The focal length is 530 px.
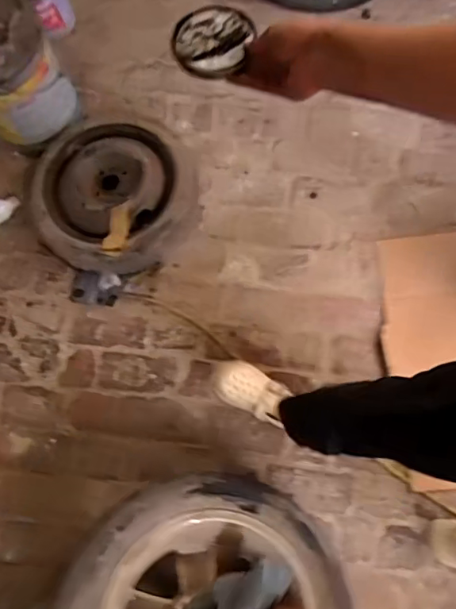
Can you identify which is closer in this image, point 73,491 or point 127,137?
point 73,491

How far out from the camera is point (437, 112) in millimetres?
459

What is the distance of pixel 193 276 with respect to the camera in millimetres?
1504

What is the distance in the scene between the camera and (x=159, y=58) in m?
1.743

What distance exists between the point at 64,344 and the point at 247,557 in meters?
0.747

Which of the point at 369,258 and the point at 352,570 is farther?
the point at 369,258

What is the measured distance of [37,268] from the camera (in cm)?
153.4

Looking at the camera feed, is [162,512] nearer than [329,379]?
Yes

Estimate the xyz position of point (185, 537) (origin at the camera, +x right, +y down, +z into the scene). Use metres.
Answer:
(-0.089, 0.495, 1.085)

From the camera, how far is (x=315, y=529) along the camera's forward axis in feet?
3.631

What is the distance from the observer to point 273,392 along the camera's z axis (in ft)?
4.044

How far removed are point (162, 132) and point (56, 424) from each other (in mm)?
848

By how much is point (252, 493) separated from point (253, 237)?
28.44 inches

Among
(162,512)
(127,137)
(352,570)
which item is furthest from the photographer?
(127,137)

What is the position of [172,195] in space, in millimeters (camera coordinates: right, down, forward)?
(-146, -288, 1497)

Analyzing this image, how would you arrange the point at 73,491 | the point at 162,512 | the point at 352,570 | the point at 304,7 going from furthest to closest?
the point at 304,7
the point at 73,491
the point at 352,570
the point at 162,512

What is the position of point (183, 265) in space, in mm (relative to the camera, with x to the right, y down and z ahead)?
(-120, -103, 1507)

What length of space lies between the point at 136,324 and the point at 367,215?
2.365ft

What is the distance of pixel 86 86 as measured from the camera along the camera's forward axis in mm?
1730

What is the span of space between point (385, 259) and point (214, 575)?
914mm

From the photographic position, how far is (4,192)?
165.2 centimetres

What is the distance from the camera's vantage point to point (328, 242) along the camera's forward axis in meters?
1.531

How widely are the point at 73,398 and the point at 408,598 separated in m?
0.988
